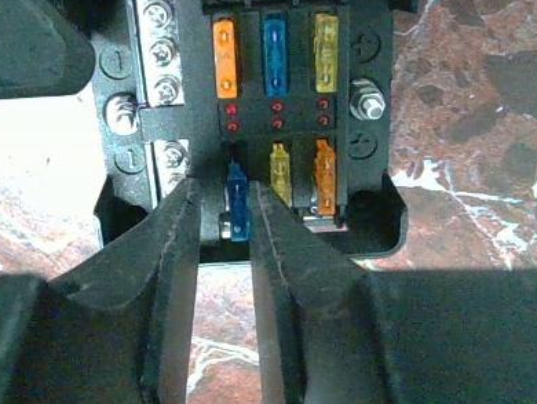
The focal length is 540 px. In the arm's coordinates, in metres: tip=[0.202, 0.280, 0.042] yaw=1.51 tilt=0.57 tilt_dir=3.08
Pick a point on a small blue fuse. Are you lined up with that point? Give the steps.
Small blue fuse: pixel (237, 200)
Where the gripper would land: (207, 191)
Gap right in the image ≈ 0.009 m
Gap up in the image ≈ -0.001 m
Image right, in the arm's axes = (cos(yaw), sin(yaw)) = (cos(1.51), sin(1.51)) = (0.061, 0.998)
Image up, in the arm's axes = (-sin(yaw), cos(yaw)) = (-0.998, 0.061)
Move = gap right × image right + gap up × image up = 0.009 × (0.061, 0.998) + (-0.001) × (-0.998, 0.061) = (0.002, 0.009) m
Goal = tip + move = (0.202, 0.280) + (0.002, 0.009) = (0.204, 0.289) m
Length of the move = √(0.002² + 0.009²) = 0.009 m
Lined up (within 0.02 m)? 0.009 < 0.02, so yes
